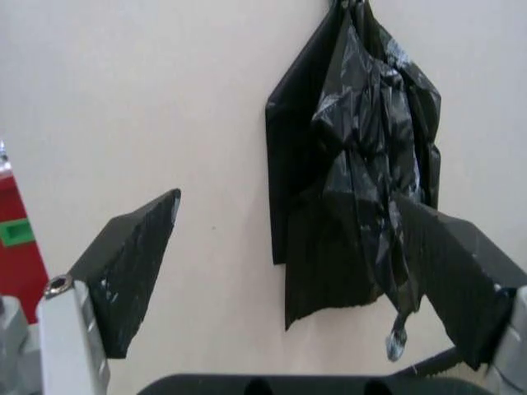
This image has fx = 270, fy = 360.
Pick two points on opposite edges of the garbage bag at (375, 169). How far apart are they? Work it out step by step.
Real size ≈ 26.5 cm
Opposite edges: (268, 169), (439, 169)
Size in the image = 439 - 268 = 171 px
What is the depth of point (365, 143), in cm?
38.0
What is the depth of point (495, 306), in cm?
7.4
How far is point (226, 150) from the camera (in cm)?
46.1
